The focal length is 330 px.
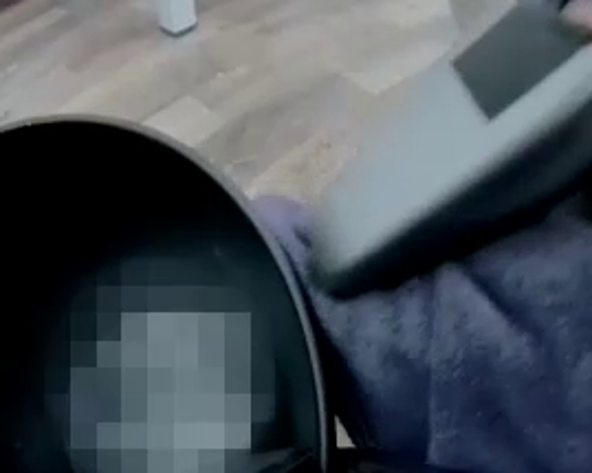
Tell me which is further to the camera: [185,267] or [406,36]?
[406,36]

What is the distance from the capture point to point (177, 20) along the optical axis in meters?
0.562

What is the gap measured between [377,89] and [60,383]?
57.3 centimetres

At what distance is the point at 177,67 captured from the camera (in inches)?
21.18

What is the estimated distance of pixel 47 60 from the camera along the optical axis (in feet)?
1.809

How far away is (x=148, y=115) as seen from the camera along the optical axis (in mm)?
476

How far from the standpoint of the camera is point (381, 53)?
0.599 meters

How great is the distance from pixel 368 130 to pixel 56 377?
1.549 ft

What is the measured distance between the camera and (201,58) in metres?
0.553

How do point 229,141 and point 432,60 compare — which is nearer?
point 229,141

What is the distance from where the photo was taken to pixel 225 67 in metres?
0.542

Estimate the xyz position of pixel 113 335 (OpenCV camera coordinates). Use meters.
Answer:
(-0.090, 0.046, 0.147)

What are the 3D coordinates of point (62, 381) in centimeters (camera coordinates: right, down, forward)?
(-12.2, 7.1, 14.3)

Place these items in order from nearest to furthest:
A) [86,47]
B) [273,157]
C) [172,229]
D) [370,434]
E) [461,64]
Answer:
[461,64] → [370,434] → [172,229] → [273,157] → [86,47]

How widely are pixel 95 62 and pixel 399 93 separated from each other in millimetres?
541

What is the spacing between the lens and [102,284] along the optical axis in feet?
0.489

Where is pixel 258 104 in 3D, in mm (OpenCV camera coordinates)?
(-57, -201, 498)

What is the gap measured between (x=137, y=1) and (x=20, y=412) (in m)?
0.859

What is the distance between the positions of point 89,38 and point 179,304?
0.725 m

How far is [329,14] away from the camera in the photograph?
0.663 m

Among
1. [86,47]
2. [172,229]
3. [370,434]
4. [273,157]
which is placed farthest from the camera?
[86,47]

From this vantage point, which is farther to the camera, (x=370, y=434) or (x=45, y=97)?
(x=45, y=97)

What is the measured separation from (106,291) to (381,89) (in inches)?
20.98
